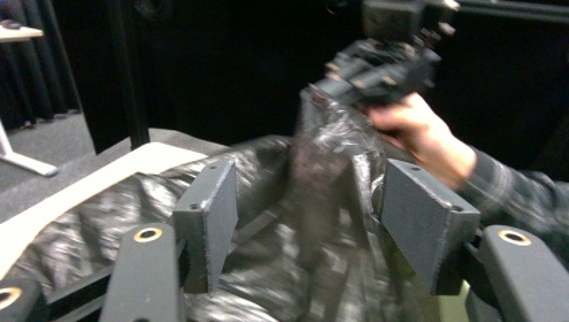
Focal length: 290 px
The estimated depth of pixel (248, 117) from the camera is 58.6 inches.
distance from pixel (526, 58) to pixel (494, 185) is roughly 41.7 inches
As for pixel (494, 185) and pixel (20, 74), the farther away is pixel (20, 74).
